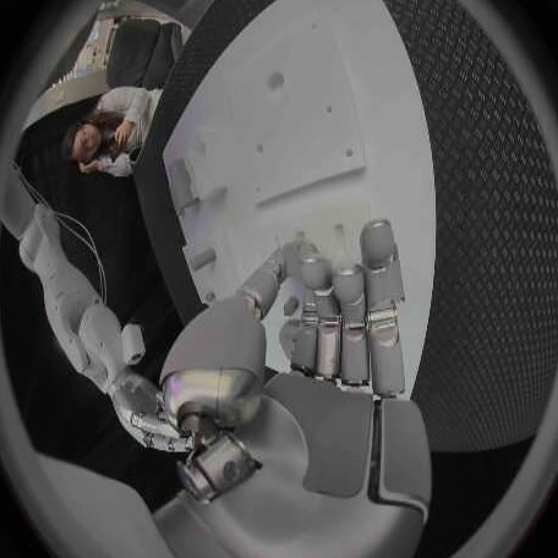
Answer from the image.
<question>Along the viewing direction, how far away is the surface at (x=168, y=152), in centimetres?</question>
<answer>Roughly 22.9 centimetres from the viewpoint.</answer>
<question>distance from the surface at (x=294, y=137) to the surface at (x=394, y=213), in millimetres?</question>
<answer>Around 92 millimetres.</answer>
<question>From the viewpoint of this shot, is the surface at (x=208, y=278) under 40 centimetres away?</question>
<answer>Yes.</answer>
